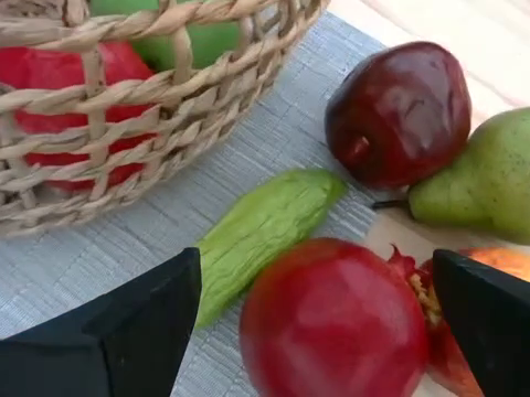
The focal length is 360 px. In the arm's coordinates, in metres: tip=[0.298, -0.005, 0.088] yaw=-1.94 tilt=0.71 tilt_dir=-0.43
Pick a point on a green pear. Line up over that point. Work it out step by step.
Green pear: at (512, 178)
Spot straight below the gripper: (309, 279)
Error right in the image ≈ 0.101 m
Error up in the image ≈ 0.051 m
Image right, in the arm's axes = (cos(yaw), sin(yaw)) = (cos(-1.94), sin(-1.94)) = (-0.361, -0.933)
Image up, in the arm's axes = (-sin(yaw), cos(yaw)) = (0.933, -0.361)
Move = error right × image right + error up × image up = 0.101 × (-0.361, -0.933) + 0.051 × (0.933, -0.361) = (0.011, -0.113) m
Goal = tip + move = (0.298, -0.005) + (0.011, -0.113) = (0.309, -0.118) m
Distance to move = √(0.011² + (-0.113)²) = 0.114 m
Lined up before the move (within 0.02 m)? 0.114 ≥ 0.02, so no
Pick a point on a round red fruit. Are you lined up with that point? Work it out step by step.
Round red fruit: at (336, 324)
Spot straight below the gripper: (309, 279)
Error right in the image ≈ 0.009 m
Error up in the image ≈ -0.018 m
Image right, in the arm's axes = (cos(yaw), sin(yaw)) = (cos(-1.94), sin(-1.94)) = (-0.361, -0.933)
Image up, in the arm's axes = (-sin(yaw), cos(yaw)) = (0.933, -0.361)
Move = error right × image right + error up × image up = 0.009 × (-0.361, -0.933) + (-0.018) × (0.933, -0.361) = (-0.020, -0.002) m
Goal = tip + move = (0.298, -0.005) + (-0.020, -0.002) = (0.278, -0.007) m
Distance to move = √((-0.020)² + (-0.002)²) = 0.02010 m
Lined up (within 0.02 m)? 0.02010 ≥ 0.02, so no
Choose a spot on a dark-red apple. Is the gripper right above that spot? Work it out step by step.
Dark-red apple: at (401, 110)
Spot straight below the gripper: (309, 279)
Error right in the image ≈ 0.046 m
Error up in the image ≈ 0.082 m
Image right, in the arm's axes = (cos(yaw), sin(yaw)) = (cos(-1.94), sin(-1.94)) = (-0.361, -0.933)
Image up, in the arm's axes = (-sin(yaw), cos(yaw)) = (0.933, -0.361)
Move = error right × image right + error up × image up = 0.046 × (-0.361, -0.933) + 0.082 × (0.933, -0.361) = (0.060, -0.073) m
Goal = tip + move = (0.298, -0.005) + (0.060, -0.073) = (0.358, -0.078) m
Distance to move = √(0.060² + (-0.073)²) = 0.094 m
Lined up (within 0.02 m)? 0.094 ≥ 0.02, so no
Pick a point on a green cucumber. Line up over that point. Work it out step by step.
Green cucumber: at (260, 233)
Spot straight below the gripper: (309, 279)
Error right in the image ≈ -0.021 m
Error up in the image ≈ 0.025 m
Image right, in the arm's axes = (cos(yaw), sin(yaw)) = (cos(-1.94), sin(-1.94)) = (-0.361, -0.933)
Image up, in the arm's axes = (-sin(yaw), cos(yaw)) = (0.933, -0.361)
Move = error right × image right + error up × image up = -0.021 × (-0.361, -0.933) + 0.025 × (0.933, -0.361) = (0.031, 0.011) m
Goal = tip + move = (0.298, -0.005) + (0.031, 0.011) = (0.329, 0.006) m
Distance to move = √(0.031² + 0.011²) = 0.033 m
Lined up before the move (within 0.02 m)? 0.033 ≥ 0.02, so no
